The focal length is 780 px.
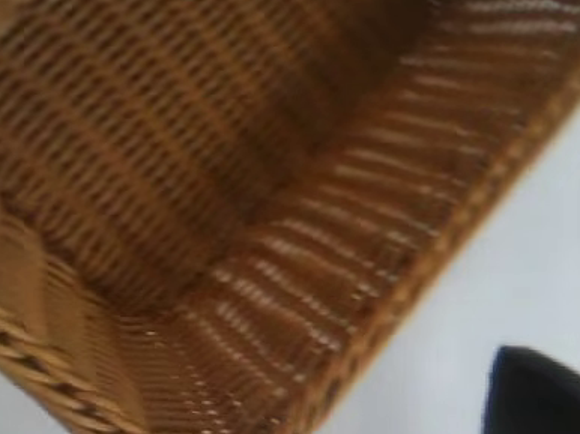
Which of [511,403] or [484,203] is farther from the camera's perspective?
[484,203]

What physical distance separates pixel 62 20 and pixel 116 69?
0.025 meters

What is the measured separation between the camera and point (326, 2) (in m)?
0.317

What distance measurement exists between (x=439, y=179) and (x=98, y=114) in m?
0.124

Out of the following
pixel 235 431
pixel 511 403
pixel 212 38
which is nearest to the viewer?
pixel 511 403

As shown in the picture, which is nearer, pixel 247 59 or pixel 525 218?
pixel 247 59

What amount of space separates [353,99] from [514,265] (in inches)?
5.62

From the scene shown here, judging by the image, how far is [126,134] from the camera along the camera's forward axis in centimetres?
28.5

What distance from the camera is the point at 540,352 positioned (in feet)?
1.430

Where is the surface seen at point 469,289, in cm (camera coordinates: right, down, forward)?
(9.1, 3.7, 40.6)

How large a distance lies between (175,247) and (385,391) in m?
0.150

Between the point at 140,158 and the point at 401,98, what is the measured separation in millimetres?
112

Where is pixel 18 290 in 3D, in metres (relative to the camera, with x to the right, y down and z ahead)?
(-0.080, 0.022, 0.224)

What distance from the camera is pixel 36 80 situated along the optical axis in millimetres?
267

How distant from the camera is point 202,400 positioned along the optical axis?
0.848 feet

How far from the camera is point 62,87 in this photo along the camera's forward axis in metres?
0.272

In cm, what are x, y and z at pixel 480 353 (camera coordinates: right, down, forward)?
(9.9, 7.2, 41.6)

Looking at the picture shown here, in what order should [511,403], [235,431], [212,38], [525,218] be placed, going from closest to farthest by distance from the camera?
[511,403], [235,431], [212,38], [525,218]

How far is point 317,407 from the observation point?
9.63 inches

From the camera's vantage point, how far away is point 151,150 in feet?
0.953

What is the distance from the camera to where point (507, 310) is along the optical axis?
421 mm

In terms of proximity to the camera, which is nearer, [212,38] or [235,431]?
[235,431]
